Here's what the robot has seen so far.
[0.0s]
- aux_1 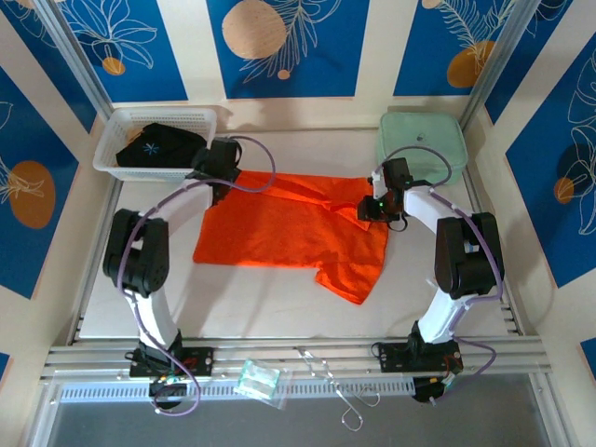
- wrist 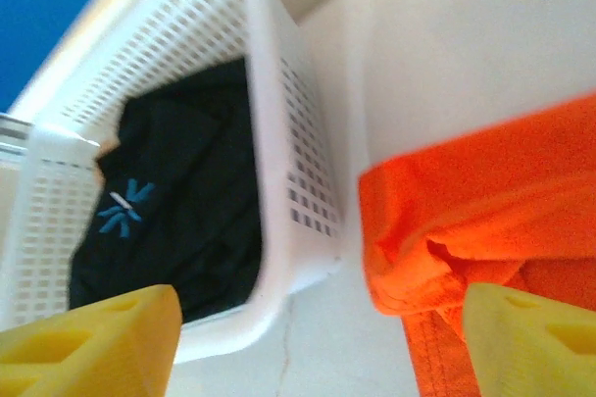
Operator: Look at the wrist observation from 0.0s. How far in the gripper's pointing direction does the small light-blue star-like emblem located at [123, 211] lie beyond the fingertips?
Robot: around 19.2 cm
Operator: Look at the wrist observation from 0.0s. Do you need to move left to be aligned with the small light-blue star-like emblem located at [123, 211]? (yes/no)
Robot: yes
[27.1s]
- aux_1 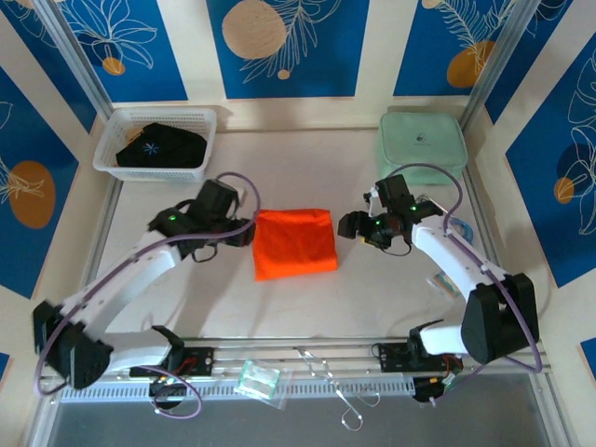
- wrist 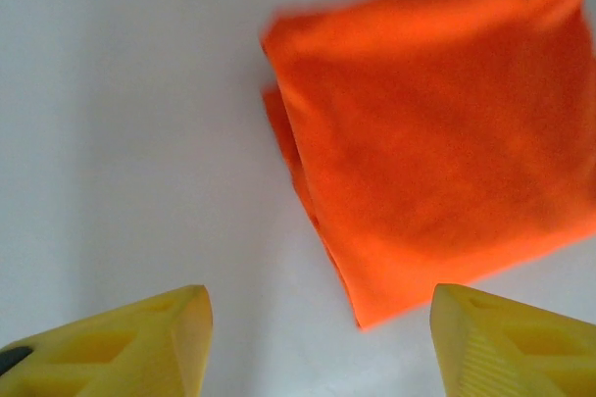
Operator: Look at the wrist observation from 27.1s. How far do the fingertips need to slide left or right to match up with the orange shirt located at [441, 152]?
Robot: 7.4 cm right
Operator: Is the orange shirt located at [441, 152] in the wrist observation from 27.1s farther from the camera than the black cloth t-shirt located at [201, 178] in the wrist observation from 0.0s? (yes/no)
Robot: no
